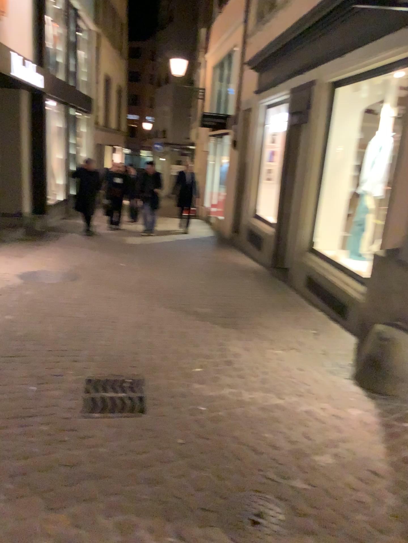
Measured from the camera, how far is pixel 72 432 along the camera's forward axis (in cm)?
232

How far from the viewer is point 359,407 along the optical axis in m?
2.67

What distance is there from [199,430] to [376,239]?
83.4 inches

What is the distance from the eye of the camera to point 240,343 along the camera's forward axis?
367 cm

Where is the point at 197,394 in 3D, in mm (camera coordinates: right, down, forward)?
(-35, 803, 2799)

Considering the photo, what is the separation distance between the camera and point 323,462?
2.15 metres

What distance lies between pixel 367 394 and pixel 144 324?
6.52ft

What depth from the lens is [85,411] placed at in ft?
8.33

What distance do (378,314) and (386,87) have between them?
1.96 metres

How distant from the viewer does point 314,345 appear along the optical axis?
3.62 metres

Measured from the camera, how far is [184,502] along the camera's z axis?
1.87 m

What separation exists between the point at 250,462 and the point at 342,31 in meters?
3.96

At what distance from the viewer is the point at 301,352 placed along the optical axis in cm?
349

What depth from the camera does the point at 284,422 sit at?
8.18ft

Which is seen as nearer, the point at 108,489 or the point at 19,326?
the point at 108,489

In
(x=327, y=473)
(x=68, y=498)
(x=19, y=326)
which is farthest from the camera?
(x=19, y=326)

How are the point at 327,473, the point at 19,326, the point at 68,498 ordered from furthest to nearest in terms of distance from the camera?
the point at 19,326, the point at 327,473, the point at 68,498

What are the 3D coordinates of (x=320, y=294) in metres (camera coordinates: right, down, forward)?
(1.20, 0.30, 4.59)

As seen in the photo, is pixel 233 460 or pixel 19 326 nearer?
pixel 233 460

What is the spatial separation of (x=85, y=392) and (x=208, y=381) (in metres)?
0.79

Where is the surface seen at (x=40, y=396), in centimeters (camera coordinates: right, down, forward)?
(-96, 77, 265)

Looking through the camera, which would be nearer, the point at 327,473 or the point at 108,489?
the point at 108,489

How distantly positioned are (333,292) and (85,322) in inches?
92.2
